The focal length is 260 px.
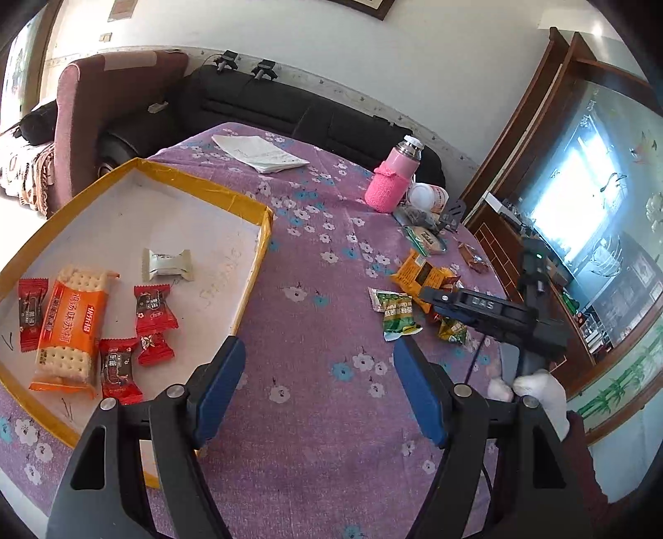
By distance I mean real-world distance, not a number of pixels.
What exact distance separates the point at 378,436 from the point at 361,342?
0.11 metres

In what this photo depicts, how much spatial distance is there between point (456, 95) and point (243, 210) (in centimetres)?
185.6

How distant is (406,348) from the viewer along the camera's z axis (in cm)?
9.5

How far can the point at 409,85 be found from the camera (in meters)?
1.30

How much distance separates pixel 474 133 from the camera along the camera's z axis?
145.6cm

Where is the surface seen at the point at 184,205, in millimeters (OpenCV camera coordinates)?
(-176, -88, 295)

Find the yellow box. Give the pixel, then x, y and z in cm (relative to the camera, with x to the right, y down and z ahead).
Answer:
(253, 274), at (-6.0, 0.2, 22.8)

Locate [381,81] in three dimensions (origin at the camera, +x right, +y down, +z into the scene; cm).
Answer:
(41.1, -124.9, 130.0)

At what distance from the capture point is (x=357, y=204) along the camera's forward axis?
1.663ft

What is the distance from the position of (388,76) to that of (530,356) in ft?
5.82

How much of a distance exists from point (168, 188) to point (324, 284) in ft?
0.81

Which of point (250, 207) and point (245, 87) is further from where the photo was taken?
point (245, 87)

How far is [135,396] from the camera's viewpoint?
0.13 m

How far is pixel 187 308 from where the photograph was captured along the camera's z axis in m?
0.21

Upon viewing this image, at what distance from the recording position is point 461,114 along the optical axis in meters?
1.38

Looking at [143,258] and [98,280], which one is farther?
[143,258]

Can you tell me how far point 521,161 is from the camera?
1088 millimetres

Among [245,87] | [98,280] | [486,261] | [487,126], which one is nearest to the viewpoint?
[98,280]
